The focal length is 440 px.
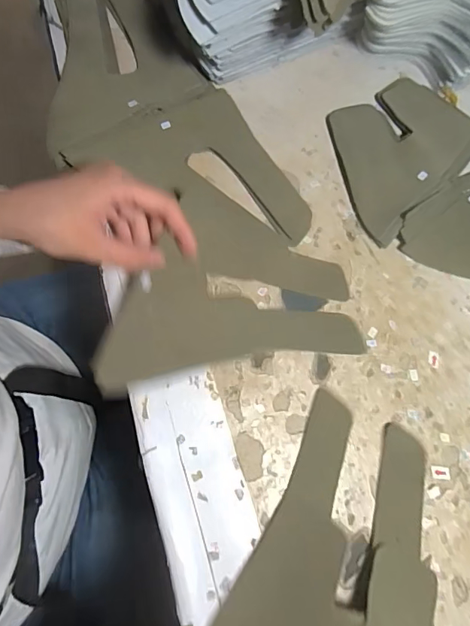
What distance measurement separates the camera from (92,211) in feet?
0.87

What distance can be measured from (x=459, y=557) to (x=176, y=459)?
18.7 centimetres

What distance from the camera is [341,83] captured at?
1.306ft

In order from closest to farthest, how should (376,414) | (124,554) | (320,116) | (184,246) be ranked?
(184,246) → (376,414) → (320,116) → (124,554)

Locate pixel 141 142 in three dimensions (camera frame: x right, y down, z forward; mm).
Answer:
(-80, -148, 353)

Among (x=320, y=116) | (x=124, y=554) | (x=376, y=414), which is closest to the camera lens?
(x=376, y=414)

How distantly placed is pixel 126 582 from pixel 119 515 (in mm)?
53

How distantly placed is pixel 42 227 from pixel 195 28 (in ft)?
0.60

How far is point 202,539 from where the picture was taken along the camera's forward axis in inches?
12.44

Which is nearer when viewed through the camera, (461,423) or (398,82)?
(461,423)

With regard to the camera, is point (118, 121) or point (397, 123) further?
point (397, 123)

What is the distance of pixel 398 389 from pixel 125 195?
0.24 metres

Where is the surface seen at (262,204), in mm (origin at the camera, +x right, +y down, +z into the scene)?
(21, -92, 357)

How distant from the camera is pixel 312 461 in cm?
33.5

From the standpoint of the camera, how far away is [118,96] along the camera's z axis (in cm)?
35.7

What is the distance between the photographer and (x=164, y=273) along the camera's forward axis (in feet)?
1.09

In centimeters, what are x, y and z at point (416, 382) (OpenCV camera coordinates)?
(12.7, 4.4, 35.4)

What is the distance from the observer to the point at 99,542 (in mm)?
457

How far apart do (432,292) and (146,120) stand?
0.27 m

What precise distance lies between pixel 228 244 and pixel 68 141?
0.536ft

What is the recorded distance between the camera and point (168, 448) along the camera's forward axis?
12.64 inches

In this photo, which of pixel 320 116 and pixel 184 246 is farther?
pixel 320 116

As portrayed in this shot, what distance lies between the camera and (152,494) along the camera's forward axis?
31.6 cm
